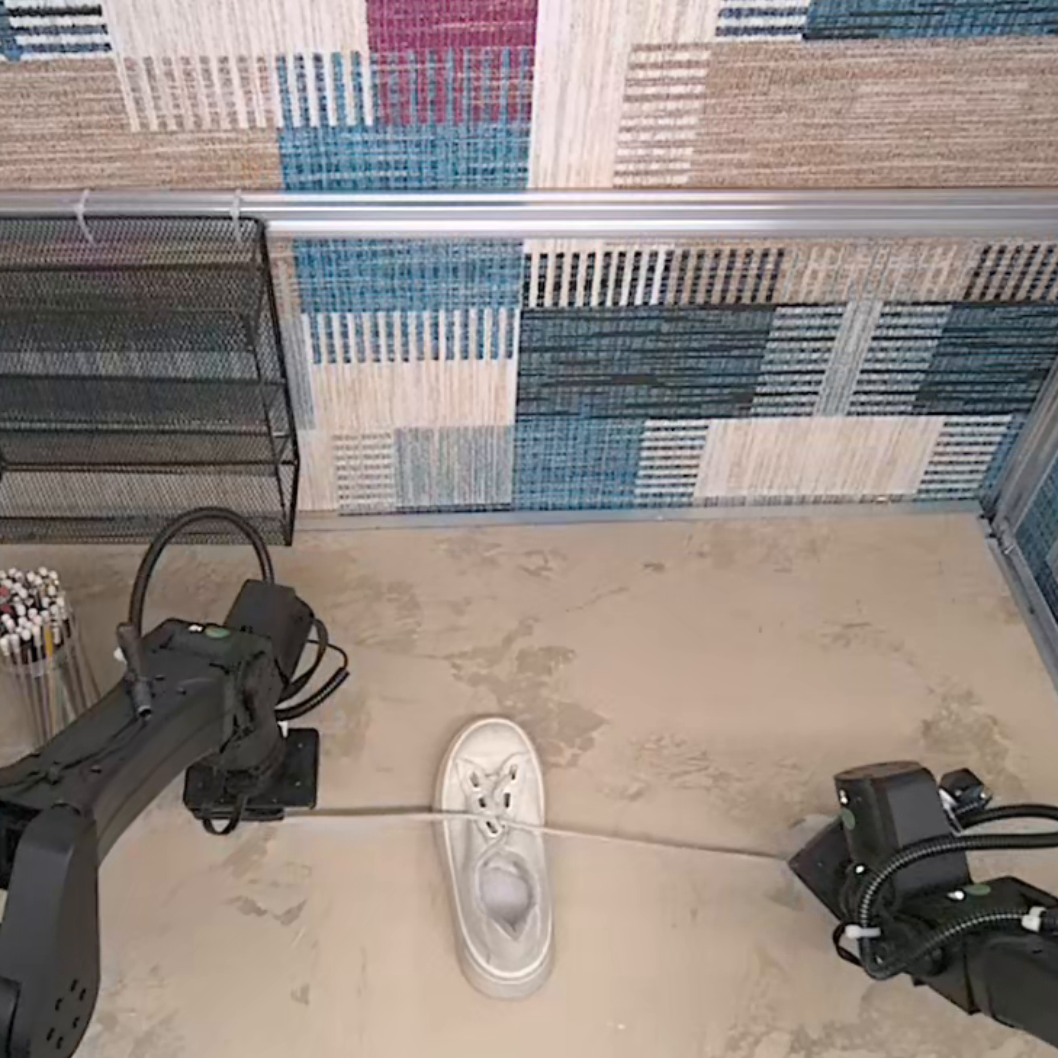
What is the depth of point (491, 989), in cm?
88.3
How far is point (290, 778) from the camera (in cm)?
84.6
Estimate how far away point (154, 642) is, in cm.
68.7
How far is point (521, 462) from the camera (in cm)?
121.3
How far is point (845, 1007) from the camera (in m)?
0.88
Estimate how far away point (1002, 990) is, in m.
0.61
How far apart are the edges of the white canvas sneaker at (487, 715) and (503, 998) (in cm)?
24.5
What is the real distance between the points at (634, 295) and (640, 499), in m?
0.27
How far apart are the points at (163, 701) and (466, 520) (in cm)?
68.4
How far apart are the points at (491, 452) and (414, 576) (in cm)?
16.3
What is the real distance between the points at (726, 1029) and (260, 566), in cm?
52.2
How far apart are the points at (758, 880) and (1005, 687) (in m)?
0.35
